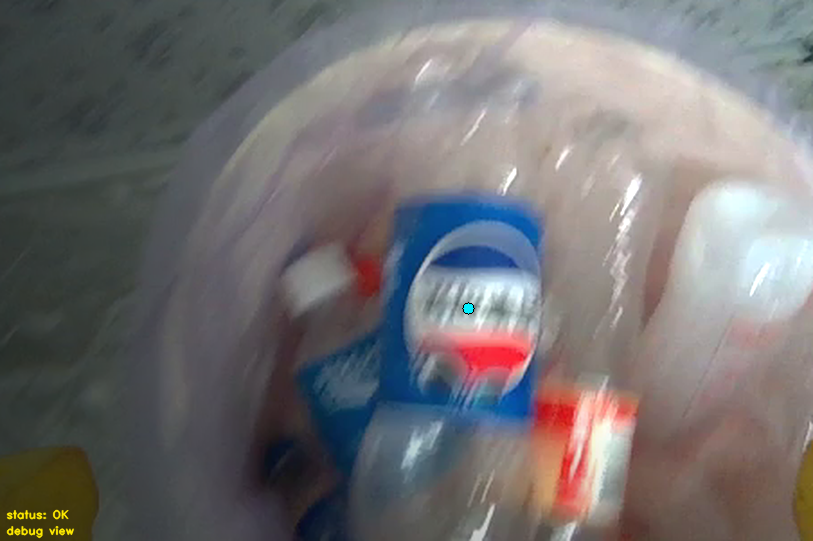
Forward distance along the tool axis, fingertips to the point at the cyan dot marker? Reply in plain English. Estimated 0.132 metres.
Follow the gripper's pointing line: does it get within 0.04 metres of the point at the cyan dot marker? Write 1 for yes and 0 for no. 0
